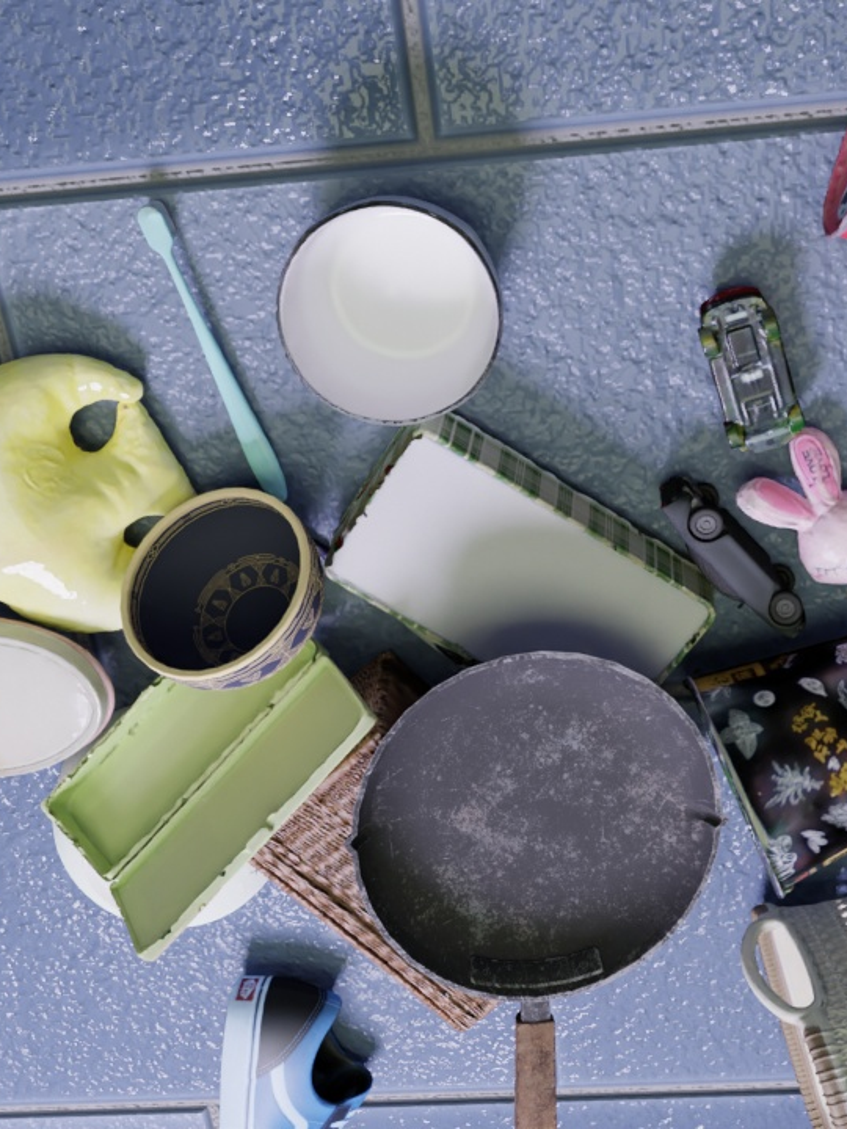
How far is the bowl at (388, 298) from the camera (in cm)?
74.0
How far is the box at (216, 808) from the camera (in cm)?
82.5
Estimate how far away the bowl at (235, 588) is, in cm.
79.6
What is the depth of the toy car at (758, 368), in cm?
76.3
